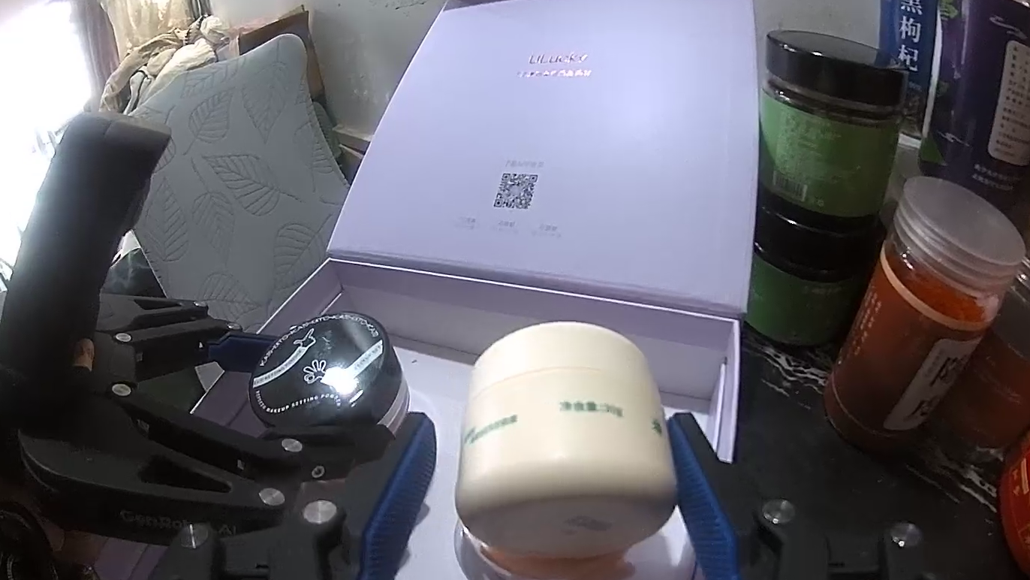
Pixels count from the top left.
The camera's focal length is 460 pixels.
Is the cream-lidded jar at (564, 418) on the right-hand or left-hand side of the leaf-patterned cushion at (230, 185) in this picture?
right
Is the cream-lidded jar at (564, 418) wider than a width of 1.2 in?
yes
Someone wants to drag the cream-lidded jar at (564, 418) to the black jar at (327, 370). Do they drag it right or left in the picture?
left
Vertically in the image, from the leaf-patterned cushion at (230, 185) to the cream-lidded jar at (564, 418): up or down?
down
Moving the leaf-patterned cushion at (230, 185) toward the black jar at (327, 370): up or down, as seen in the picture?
down
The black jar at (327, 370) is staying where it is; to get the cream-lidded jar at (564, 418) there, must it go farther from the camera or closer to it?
farther
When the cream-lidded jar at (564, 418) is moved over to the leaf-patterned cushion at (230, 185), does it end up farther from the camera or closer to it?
farther
